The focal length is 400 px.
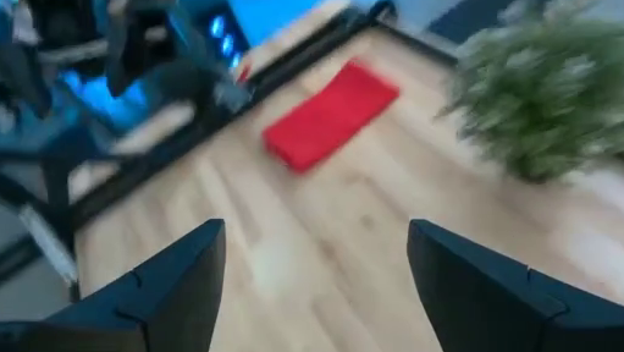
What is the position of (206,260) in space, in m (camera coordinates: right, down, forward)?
(-0.022, 0.018, 0.083)

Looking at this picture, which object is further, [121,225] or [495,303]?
[121,225]

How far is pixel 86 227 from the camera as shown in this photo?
0.744 m

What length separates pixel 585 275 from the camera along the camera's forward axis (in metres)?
0.433

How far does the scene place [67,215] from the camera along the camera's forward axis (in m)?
0.736

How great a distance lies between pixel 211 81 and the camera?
28.66 inches

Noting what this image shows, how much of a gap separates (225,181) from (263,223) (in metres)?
0.130

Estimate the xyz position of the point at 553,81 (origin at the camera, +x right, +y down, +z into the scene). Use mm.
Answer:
(214, -84, 362)

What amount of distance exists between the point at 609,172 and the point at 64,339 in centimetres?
59.0

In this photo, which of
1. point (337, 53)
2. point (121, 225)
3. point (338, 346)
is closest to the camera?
point (338, 346)

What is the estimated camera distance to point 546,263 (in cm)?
45.1

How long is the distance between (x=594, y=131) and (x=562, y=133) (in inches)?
0.91

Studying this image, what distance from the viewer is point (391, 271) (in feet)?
1.643

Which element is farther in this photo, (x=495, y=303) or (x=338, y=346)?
(x=338, y=346)

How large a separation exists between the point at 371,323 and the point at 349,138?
0.984 feet

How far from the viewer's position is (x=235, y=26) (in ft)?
7.598

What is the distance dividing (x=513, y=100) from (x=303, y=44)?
55.3 centimetres

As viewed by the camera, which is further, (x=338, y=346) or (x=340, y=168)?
(x=340, y=168)

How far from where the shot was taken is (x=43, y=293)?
0.672 metres

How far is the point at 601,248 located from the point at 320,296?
1.040 feet

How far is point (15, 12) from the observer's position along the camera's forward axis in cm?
32.7

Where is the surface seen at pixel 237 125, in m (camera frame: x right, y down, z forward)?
(-0.149, -0.101, 0.782)

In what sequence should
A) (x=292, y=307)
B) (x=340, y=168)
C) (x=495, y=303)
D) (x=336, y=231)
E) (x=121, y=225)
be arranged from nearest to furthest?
(x=495, y=303)
(x=292, y=307)
(x=336, y=231)
(x=340, y=168)
(x=121, y=225)
